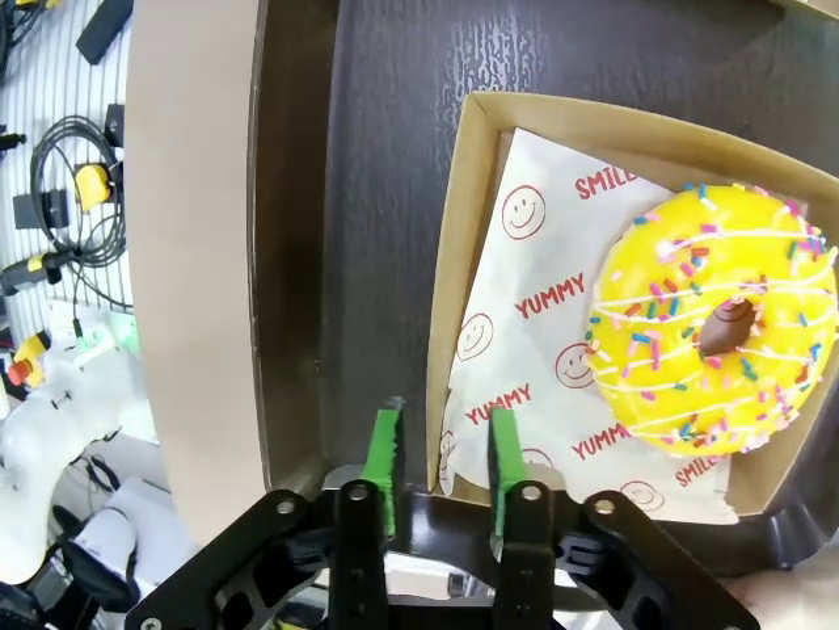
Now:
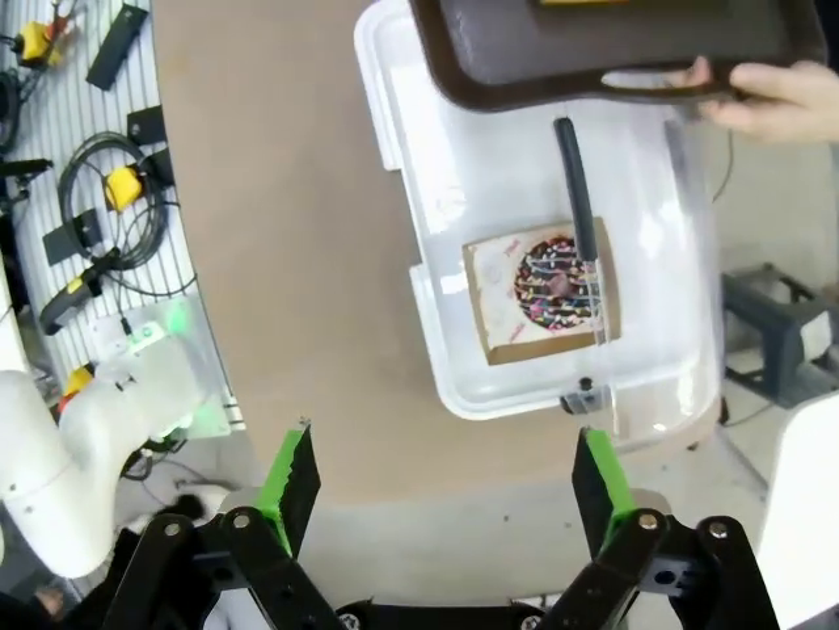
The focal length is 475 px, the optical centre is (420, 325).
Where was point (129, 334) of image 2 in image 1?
[79, 336]
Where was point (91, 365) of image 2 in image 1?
[44, 335]
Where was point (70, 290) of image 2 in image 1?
[30, 267]
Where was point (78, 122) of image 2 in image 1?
[62, 88]
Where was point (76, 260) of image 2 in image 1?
[41, 236]
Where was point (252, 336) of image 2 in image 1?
[183, 418]
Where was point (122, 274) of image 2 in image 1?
[82, 269]
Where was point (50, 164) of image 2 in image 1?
[22, 141]
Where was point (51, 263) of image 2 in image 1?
[18, 226]
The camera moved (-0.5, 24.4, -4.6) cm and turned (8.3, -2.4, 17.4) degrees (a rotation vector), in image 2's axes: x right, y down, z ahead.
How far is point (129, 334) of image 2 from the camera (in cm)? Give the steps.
Match in image 1: (79, 336)
Lens distortion: too large to triangulate
Depth by eye ≈ 65.4 cm
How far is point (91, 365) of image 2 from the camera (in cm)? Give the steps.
Match in image 1: (44, 335)
Lens distortion: too large to triangulate
Depth by eye ≈ 73.3 cm
